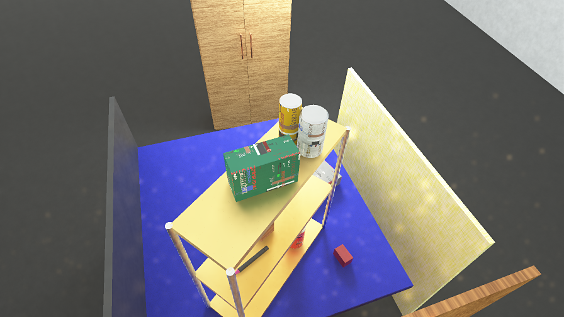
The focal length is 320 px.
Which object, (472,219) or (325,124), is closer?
(325,124)

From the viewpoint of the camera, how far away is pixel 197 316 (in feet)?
3.491

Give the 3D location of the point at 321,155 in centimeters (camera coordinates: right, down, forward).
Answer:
(9.9, -0.7, 80.2)

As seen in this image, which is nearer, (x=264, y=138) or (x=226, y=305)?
(x=264, y=138)

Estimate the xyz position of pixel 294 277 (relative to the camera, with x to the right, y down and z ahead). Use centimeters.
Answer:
(4.7, 43.2, 115.5)

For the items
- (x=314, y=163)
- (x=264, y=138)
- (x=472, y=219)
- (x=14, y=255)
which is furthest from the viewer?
(x=14, y=255)

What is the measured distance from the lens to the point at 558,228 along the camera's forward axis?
2029mm

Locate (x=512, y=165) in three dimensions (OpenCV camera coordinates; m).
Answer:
(1.713, 0.049, 2.367)

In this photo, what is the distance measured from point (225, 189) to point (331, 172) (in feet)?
2.498

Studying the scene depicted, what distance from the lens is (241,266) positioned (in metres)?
0.872

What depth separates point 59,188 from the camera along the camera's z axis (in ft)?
7.009

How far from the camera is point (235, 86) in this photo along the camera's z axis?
2.262 meters

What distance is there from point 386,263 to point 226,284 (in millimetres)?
644

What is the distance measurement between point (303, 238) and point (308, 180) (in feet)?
0.771

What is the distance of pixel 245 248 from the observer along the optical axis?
0.635m

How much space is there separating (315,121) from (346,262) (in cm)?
66.5

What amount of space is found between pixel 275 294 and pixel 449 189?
2.364ft

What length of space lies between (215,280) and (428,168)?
0.861 metres

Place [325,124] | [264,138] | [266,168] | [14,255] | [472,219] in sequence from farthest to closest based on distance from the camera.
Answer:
1. [14,255]
2. [472,219]
3. [264,138]
4. [325,124]
5. [266,168]

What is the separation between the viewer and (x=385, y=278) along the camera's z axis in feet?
3.811

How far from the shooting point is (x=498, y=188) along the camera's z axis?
2.223m

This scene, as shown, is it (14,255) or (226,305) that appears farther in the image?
(14,255)

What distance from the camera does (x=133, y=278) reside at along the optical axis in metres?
1.019
